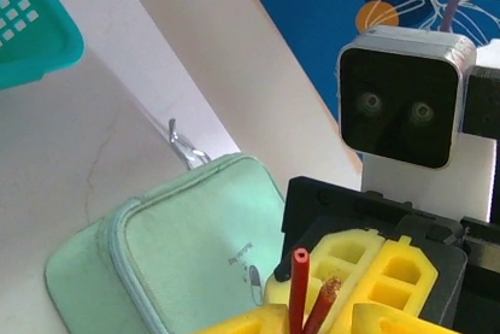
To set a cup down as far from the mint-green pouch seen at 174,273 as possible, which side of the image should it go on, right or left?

right

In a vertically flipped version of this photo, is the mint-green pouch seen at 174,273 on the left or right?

left

